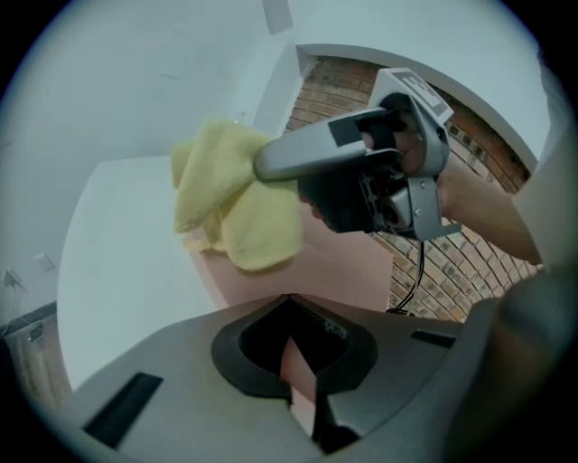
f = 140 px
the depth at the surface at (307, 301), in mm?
roughly 73 millimeters
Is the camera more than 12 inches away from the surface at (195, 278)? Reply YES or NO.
NO
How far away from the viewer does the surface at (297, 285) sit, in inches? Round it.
roughly 5 inches
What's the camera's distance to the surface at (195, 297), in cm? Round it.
roughly 13 centimeters
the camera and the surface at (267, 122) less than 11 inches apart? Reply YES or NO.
NO
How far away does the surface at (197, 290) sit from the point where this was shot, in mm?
roughly 135 millimeters
